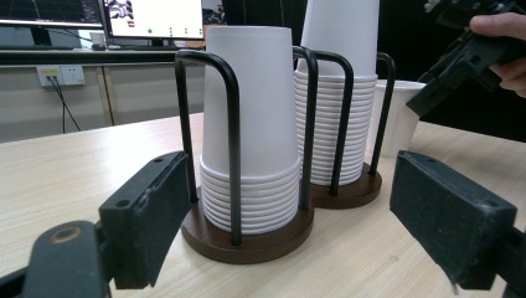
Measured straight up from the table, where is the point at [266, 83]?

0.114 m

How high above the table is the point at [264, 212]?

0.029 m

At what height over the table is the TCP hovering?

0.088 m

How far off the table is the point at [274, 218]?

0.022 m

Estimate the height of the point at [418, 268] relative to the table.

0.000 m

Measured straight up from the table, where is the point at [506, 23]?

0.155 m

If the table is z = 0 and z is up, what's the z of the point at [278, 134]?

0.082 m

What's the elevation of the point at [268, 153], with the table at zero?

0.071 m

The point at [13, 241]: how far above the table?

0.000 m

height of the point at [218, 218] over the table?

0.020 m

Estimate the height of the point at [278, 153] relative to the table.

0.070 m

